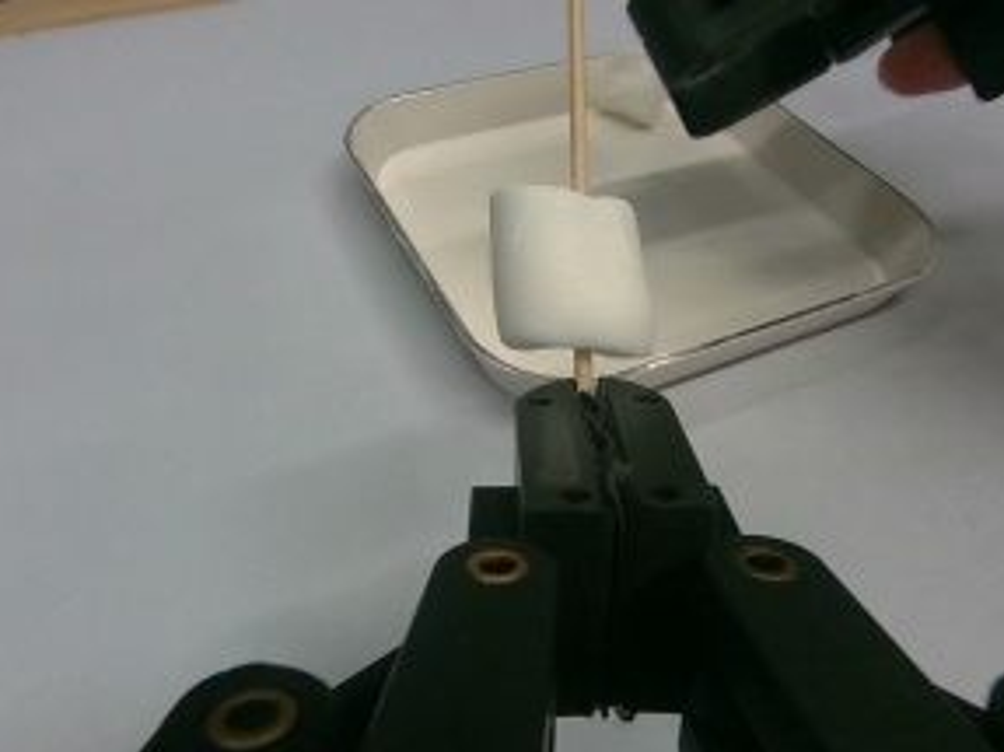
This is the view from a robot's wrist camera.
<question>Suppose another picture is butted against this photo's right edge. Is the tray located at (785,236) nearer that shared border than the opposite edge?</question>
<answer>yes</answer>
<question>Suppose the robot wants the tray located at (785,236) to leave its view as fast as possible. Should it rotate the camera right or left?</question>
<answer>left</answer>
